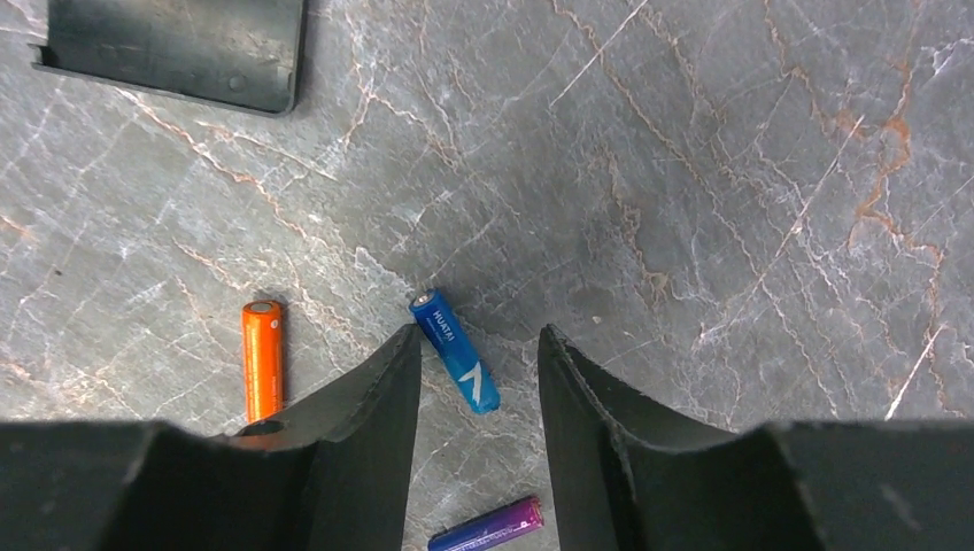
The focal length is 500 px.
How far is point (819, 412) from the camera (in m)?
0.185
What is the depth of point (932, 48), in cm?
13.9
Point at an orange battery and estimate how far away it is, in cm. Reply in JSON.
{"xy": [262, 316], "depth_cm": 13.6}
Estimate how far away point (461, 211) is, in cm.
14.1
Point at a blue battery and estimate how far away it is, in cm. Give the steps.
Location: (431, 310)
Opposite edges: (421, 296), (492, 410)
Size in the image = √((492 − 421)² + (410 − 296)²) = 134 px
True size ≈ 4.2 cm
Depth = focal length × true size ÷ size in the image = 500 × 4.2 ÷ 134 = 15.7 cm
